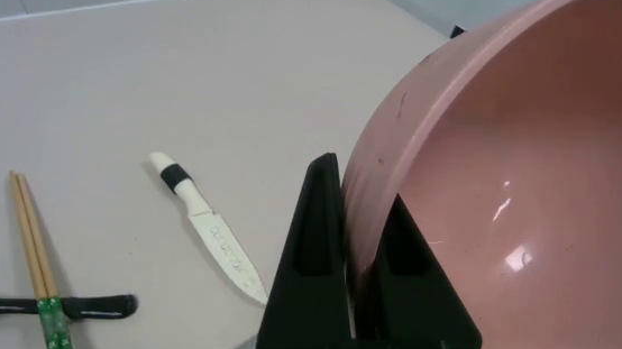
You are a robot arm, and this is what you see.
### How far off is the surface at x=363, y=34 from the pink bowl seen at x=523, y=208 (centimeters)?
65 cm.

### Guess how far the pink bowl seen at x=523, y=208 is from the lens. (Unit: centimeters)
15 cm.

### What's the range from the camera to the surface at x=394, y=170 (centimeters)?
8 cm.

### Compared with the surface at x=594, y=246, is the surface at x=393, y=294 closer to the camera?
Yes.

### What's the distance from my viewpoint to the surface at x=510, y=153 (centimeters)?
14 cm.

